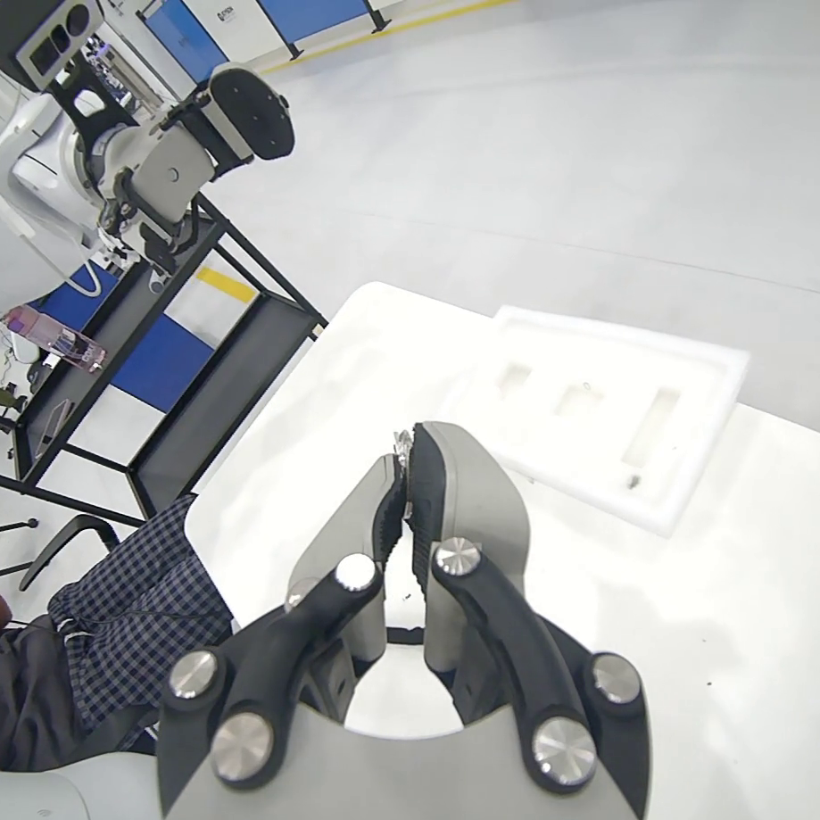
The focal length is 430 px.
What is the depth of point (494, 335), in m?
0.59
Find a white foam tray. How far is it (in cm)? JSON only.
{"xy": [616, 417], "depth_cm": 47.0}
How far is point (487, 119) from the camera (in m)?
2.04
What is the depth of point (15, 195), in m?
0.31
